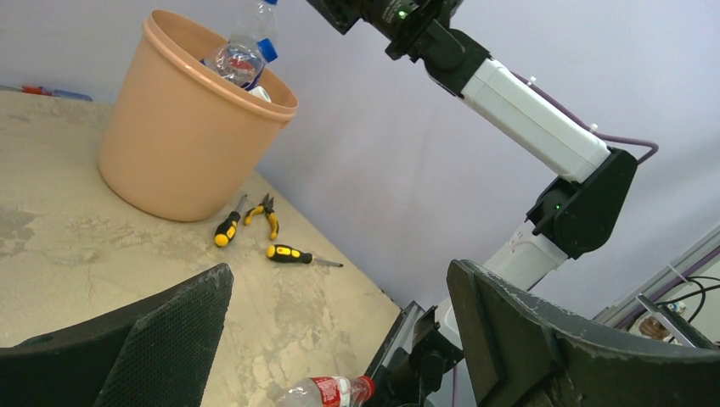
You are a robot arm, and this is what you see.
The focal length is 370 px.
Still short of the orange bin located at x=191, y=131 after the jaws advance 20 cm straight ahead?
yes
do i go right to grab the red-and-white label?
no
Should the hand be moved left or right to match up with the orange bin?
left
